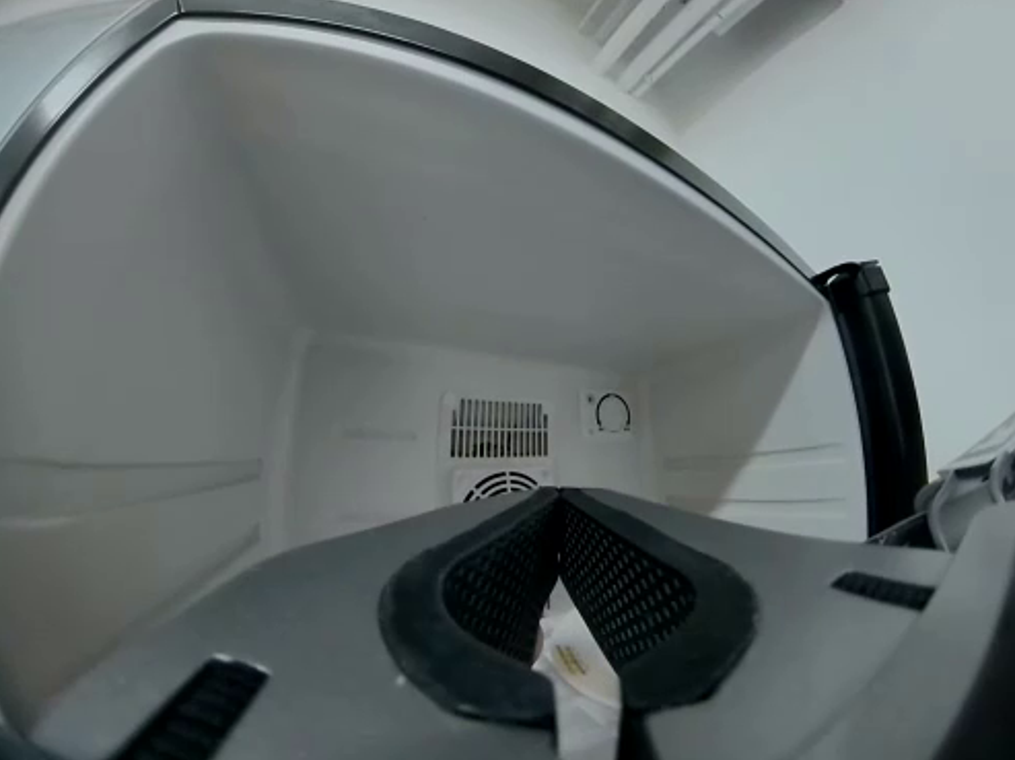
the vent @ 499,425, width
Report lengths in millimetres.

Approximately 48 millimetres.

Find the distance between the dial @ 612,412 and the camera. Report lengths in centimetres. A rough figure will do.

Approximately 31 centimetres.

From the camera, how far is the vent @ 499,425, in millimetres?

Approximately 253 millimetres.

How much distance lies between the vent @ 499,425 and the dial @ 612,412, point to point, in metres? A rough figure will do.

Approximately 0.12 metres.

